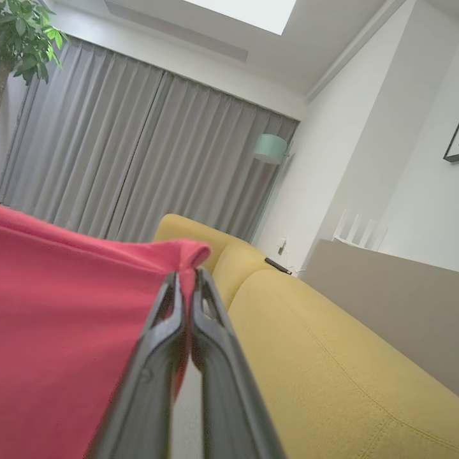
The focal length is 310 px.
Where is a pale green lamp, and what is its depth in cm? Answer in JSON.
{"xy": [270, 147], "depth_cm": 284.7}
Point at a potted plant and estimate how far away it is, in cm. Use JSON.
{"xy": [21, 39], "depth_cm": 255.5}
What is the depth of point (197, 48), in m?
3.195
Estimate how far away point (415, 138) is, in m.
1.497
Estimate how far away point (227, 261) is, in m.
2.029
